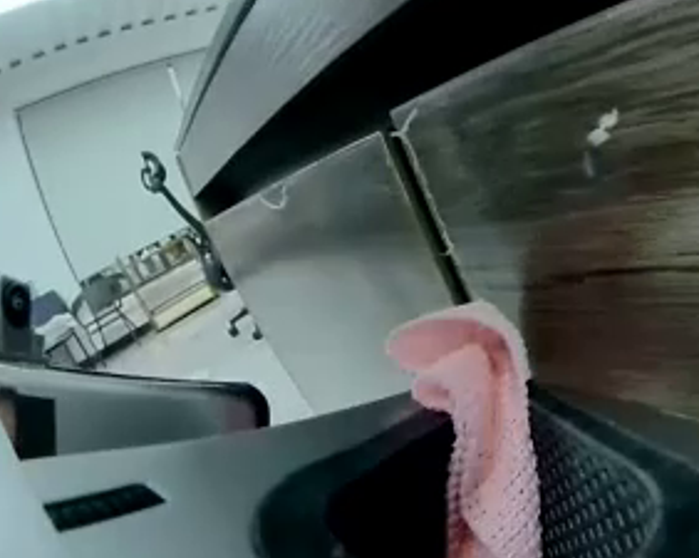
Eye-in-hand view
[request] What distance is the surface at (239,338) from the camera at?
[reply] about 241.5 cm
[request] Find the distance between the surface at (444,246) and the camera.
[reply] about 13.7 cm
[request] Farther one, the surface at (316,343) or the surface at (392,271)?
[reply] the surface at (316,343)
[request] What distance is the surface at (635,412) from the camera at?
[reply] about 6.9 cm
[request] What's the range from the camera to the surface at (278,157)?
[reply] about 22.4 cm
[request] Can you tell how far the surface at (276,174) is from the camera?
[reply] about 23.9 cm
[request] Straight-line distance, the surface at (276,174) to the surface at (316,343)?
[reply] about 14.9 cm
